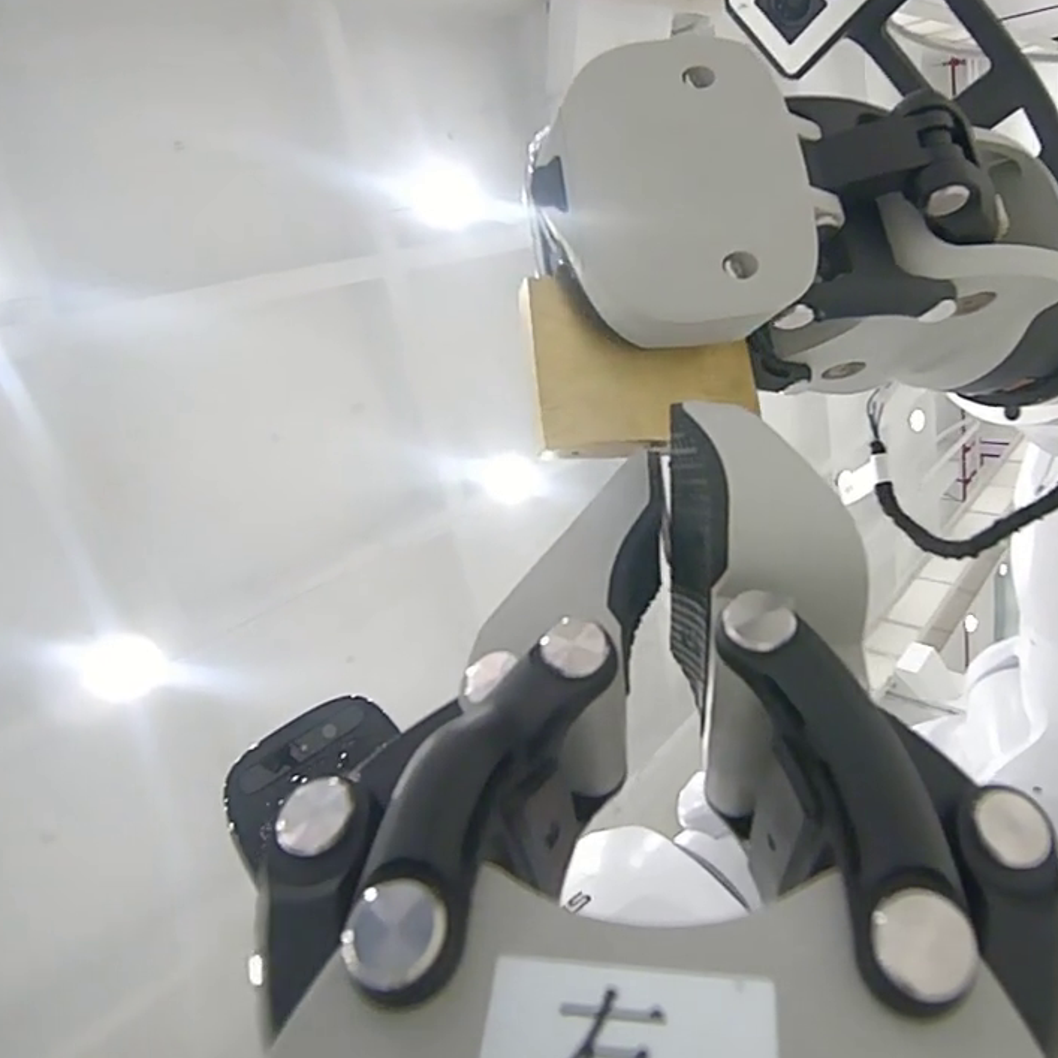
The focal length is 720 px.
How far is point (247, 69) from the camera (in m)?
2.58
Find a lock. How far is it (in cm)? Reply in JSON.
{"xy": [611, 386], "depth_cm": 13.8}
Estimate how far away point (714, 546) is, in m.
0.10
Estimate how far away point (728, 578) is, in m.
0.10
